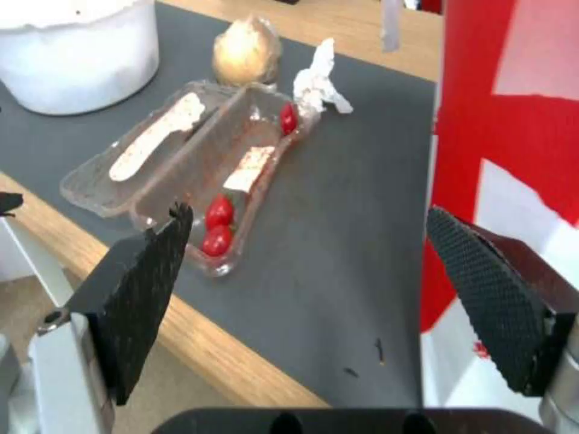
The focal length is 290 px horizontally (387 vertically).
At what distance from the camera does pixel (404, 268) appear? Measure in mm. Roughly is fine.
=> 258
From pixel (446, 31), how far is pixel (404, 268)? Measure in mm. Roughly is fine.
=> 148
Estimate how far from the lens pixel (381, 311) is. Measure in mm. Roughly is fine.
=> 236
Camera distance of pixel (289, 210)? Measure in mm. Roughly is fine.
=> 295
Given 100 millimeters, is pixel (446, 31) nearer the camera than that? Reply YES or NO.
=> NO
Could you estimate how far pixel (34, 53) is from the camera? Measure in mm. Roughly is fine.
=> 317
